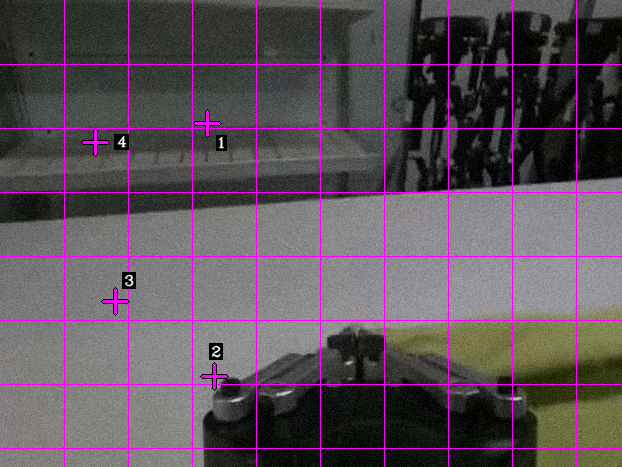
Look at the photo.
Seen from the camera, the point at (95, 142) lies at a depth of 112 centimeters.
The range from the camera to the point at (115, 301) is 36 centimeters.
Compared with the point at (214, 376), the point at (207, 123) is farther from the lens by 100 centimeters.
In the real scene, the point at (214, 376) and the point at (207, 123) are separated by 111 centimeters, point to point.
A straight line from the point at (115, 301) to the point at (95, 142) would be 91 centimeters long.
